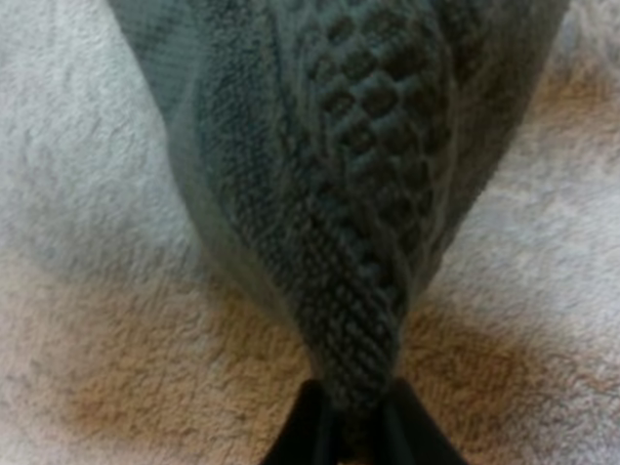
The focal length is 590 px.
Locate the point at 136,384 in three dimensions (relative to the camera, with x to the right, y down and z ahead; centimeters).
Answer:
(-4.8, 4.2, 16.6)

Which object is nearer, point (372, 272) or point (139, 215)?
point (372, 272)

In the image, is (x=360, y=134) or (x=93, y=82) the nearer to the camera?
(x=360, y=134)

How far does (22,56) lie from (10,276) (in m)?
0.059

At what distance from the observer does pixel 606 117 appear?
149 mm

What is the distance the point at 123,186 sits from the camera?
0.162 m

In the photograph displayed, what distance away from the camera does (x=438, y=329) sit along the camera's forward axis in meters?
0.155

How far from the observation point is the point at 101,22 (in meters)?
0.157

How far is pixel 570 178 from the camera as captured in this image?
0.150 meters

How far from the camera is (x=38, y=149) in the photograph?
160mm

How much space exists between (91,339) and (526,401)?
11.9 centimetres

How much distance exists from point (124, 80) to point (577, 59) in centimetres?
11.4

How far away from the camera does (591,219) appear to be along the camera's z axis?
0.497 feet

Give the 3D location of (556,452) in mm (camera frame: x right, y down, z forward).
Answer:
(65, 58, 157)

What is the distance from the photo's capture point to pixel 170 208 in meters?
0.162

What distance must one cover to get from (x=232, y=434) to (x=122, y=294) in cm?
5.0

